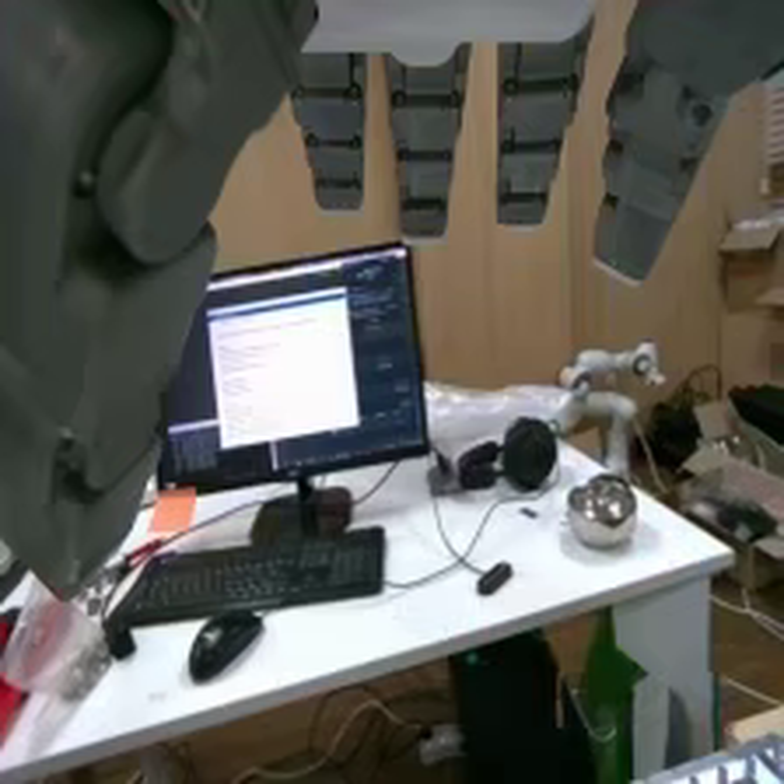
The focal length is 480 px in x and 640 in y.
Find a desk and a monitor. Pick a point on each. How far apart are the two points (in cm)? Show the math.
Desk: at (411, 631), depth ≈ 66.6 cm
Monitor: at (295, 365), depth ≈ 95.6 cm
Offset across the image ≈ 36.5 cm
Depth offset = 95.6 - 66.6 = 29.0 cm
Straight-line distance = √(offset across the image² + depth offset²) = √(36.5² + 29.0²) = 46.6 cm
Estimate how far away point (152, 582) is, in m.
0.84
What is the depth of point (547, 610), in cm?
67.1
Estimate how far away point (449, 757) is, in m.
1.40
